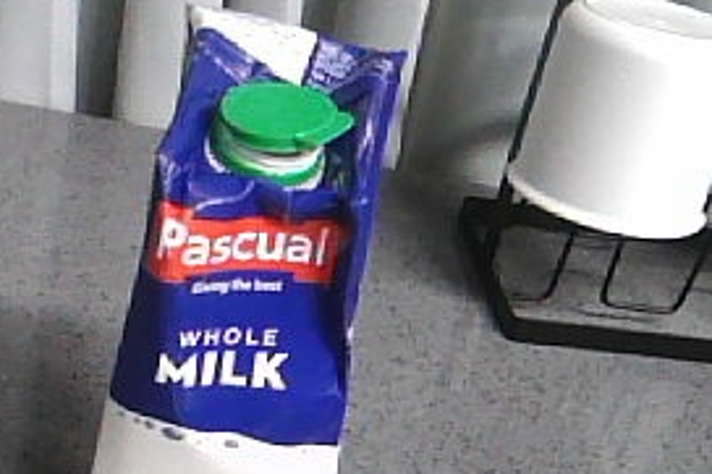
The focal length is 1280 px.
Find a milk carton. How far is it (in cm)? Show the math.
Location: (229, 388)
Opposite edges: (124, 328), (346, 375)
Apparent span = sqrt((346 - 124)^2 + (375 - 328)^2) = 227 px
True span: about 6.3 cm
Distance from the camera = focal length * true span / apparent span = 1280 * 6.3 / 227 = 35.5 cm
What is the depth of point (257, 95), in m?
0.34
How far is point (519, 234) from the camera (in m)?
0.74
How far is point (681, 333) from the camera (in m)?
0.68
